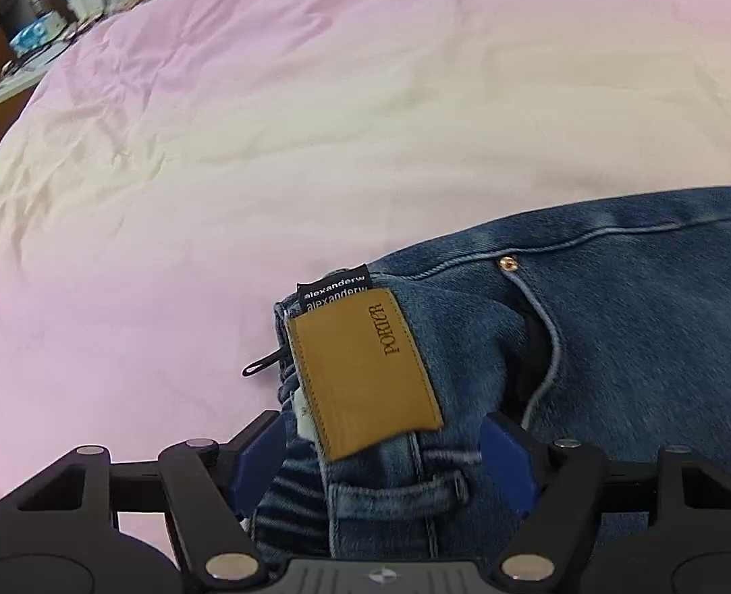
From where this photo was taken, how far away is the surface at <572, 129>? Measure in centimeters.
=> 23.5 centimeters
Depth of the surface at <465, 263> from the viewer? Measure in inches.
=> 8.0 inches
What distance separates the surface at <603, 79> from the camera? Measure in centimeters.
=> 25.6 centimeters
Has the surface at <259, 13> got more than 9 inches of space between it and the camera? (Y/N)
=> Y
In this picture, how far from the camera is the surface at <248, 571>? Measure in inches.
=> 2.4 inches
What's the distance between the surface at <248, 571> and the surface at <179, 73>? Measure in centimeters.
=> 41.3 centimeters
